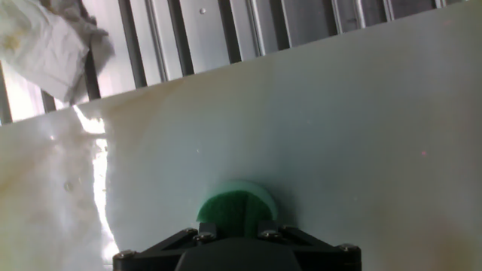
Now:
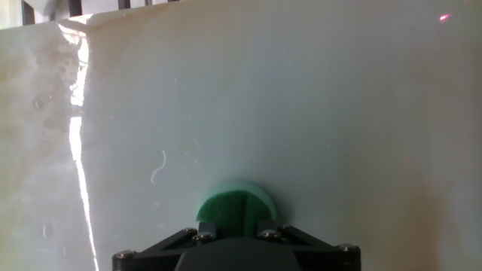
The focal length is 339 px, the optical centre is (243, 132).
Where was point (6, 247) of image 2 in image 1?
out of view
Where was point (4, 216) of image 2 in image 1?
out of view
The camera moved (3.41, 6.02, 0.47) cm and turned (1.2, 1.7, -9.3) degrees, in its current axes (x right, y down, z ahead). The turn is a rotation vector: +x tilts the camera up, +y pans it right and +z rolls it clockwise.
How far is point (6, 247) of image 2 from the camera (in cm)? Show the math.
In image 1: out of view, so can't triangulate
Depth ≈ 25.3 cm
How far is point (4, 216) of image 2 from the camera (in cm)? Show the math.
In image 1: out of view, so can't triangulate
Depth ≈ 25.3 cm
